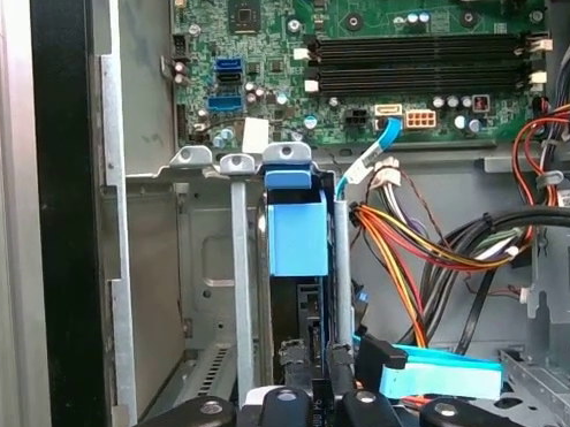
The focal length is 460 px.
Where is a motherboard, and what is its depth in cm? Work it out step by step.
Location: (324, 27)
Edge pixels: (174, 32), (545, 32)
Span in the image = 545 - 174 = 371 px
Actual span ≈ 23.7 cm
Distance = focal length * actual span / span in the image = 460 * 23.7 / 371 = 29.4 cm
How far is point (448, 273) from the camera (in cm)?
26.0
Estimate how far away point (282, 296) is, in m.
0.17
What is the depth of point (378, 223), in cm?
25.7
